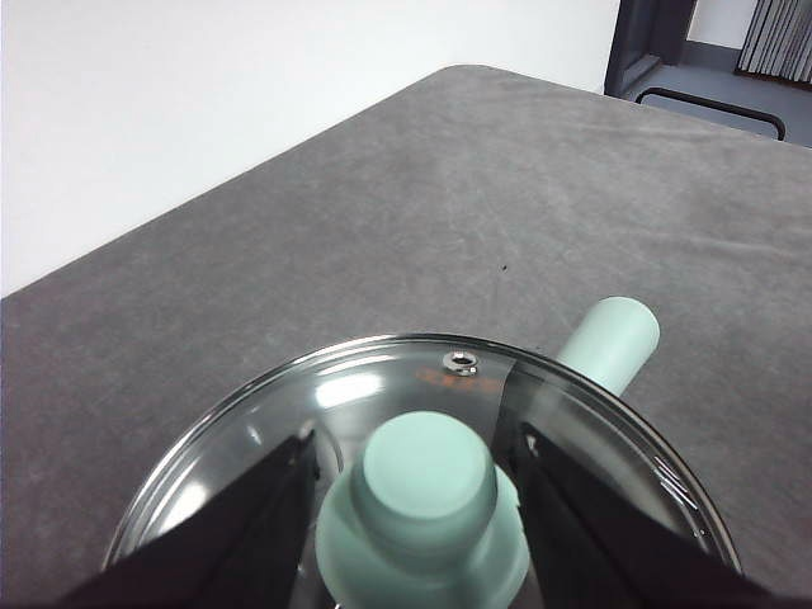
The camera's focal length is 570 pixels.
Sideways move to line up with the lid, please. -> left by 24 millimetres
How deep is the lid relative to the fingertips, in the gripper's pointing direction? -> approximately 67 millimetres
